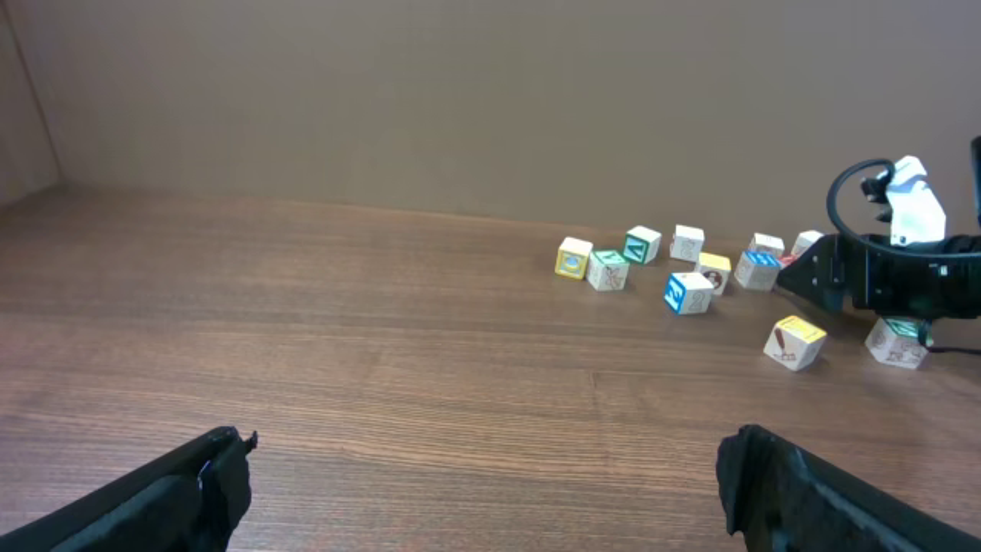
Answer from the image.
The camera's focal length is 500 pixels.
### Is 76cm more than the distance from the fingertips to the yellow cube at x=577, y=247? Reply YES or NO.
YES.

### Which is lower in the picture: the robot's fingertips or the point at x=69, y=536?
The point at x=69, y=536.

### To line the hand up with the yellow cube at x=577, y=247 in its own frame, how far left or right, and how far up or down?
Right 8.9cm, down 12.7cm.

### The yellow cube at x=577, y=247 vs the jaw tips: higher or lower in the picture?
Higher.

